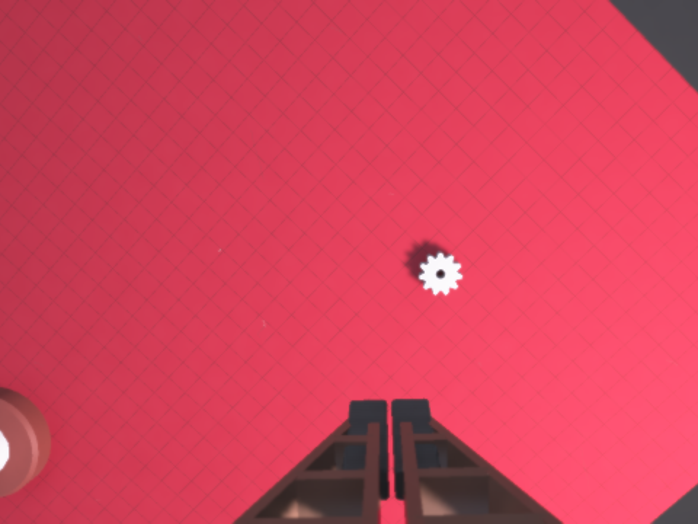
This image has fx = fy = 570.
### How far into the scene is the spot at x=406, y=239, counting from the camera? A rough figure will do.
43 cm

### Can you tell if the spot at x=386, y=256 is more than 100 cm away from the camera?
no

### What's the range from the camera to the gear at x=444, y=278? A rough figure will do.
42 cm

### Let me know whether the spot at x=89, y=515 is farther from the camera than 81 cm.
no

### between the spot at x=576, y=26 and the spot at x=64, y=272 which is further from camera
the spot at x=64, y=272

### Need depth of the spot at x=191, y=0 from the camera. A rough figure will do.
42 cm

